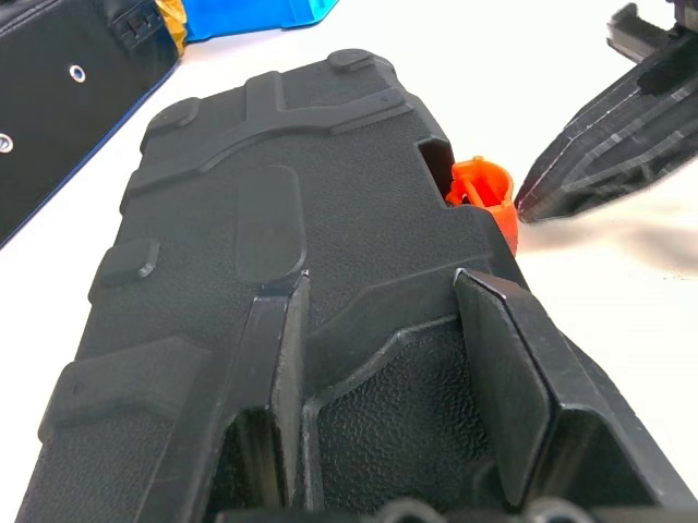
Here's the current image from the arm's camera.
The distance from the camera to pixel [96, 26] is 0.371 meters.
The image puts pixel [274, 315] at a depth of 0.073 meters.
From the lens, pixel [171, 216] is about 0.146 meters away.
